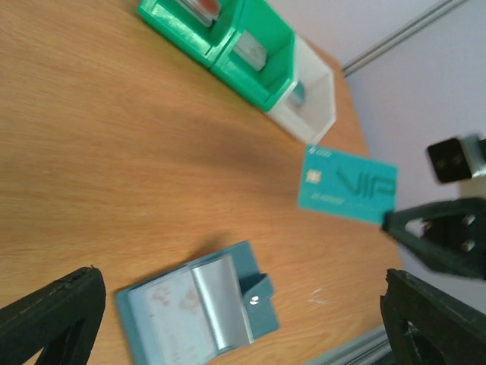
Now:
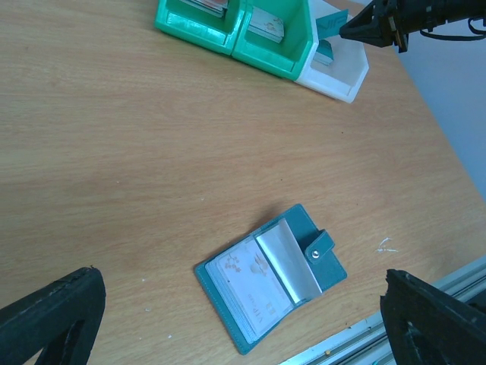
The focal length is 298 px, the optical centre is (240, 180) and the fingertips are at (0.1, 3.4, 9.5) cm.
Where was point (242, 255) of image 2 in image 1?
[174, 286]
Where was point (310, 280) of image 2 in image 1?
[240, 326]
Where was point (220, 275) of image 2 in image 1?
[143, 307]
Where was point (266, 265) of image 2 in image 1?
[197, 302]
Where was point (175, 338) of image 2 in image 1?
out of view
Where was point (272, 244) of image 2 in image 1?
[210, 280]
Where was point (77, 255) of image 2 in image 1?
out of view
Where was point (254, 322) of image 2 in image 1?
out of view
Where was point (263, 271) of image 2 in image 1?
[193, 309]
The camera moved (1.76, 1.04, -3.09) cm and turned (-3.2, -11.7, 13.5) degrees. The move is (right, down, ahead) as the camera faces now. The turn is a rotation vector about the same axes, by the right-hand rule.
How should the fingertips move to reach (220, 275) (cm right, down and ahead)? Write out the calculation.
In image 1: (143, 307)
Lens distortion: small
Corrected for the turn = (143, 307) rotated by (3.2, 11.7, -13.5) degrees = (236, 295)
Parallax in y = 295 - 275 = 20 px
Pixels from centre = 295 - 180 = 115 px
Depth = (focal length * move down - pixels from centre * move ahead) / parallax = (298 * 1.04 - 115 * (-3.09)) / 20 = (309.92 - (-355.35)) / 20 = 665.27 / 20 = 33.3 cm
Right of the camera = (x - centre x) * depth / focal length = (220 - 240) * 33.3 / 298 = -2.2 cm
Down from the camera = (y - centre y) * depth / focal length = (275 - 180) * 33.3 / 298 = 10.6 cm
From the fingertips = (right, down, depth) - fingertips = (-2.2, 10.6, 33.3) - (0.1, 3.4, 9.5) = (-2.3, 7.2, 23.8) cm
Between the fingers? no
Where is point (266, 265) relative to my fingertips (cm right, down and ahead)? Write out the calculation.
In image 1: (197, 302)
Lens distortion: small
Corrected for the turn = (197, 302) rotated by (3.2, 11.7, -13.5) degrees = (285, 283)
Parallax in x = 285 - 266 = 19 px
Pixels from centre = 285 - 240 = 45 px
Depth = (focal length * move right - pixels from centre * move ahead) / parallax = (298 * 1.76 - 45 * (-3.09)) / 19 = (524.48 - (-139.05)) / 19 = 663.53 / 19 = 34.9 cm
Right of the camera = (x - centre x) * depth / focal length = (266 - 240) * 34.9 / 298 = 3.0 cm
Down from the camera = (y - centre y) * depth / focal length = (265 - 180) * 34.9 / 298 = 10.0 cm
From the fingertips = (right, down, depth) - fingertips = (3.0, 10.0, 34.9) - (0.1, 3.4, 9.5) = (2.9, 6.6, 25.4) cm
Between the fingers? no
